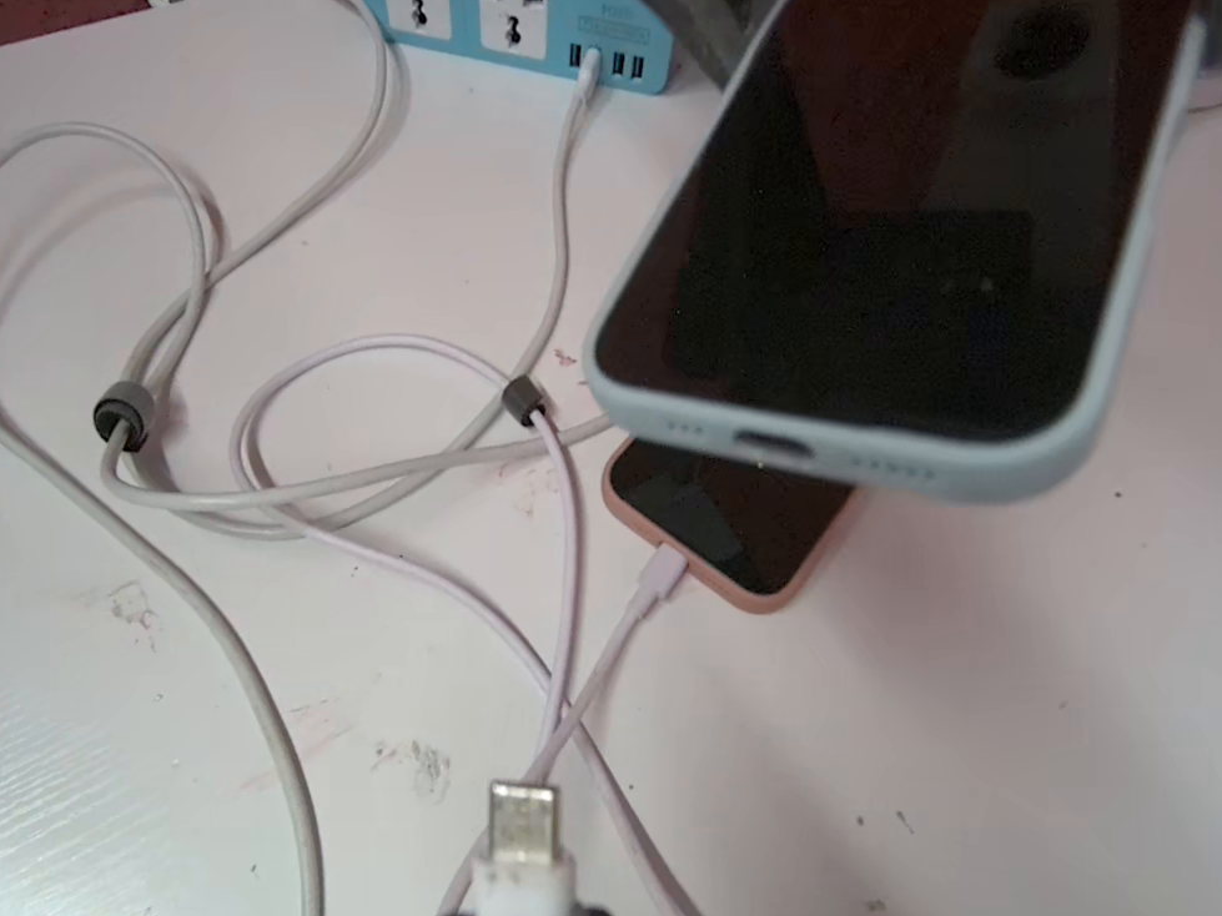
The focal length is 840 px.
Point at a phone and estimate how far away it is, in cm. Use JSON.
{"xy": [866, 313], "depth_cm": 12.0}
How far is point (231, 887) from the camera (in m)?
0.23
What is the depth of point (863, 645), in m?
0.27
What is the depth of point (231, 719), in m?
0.26
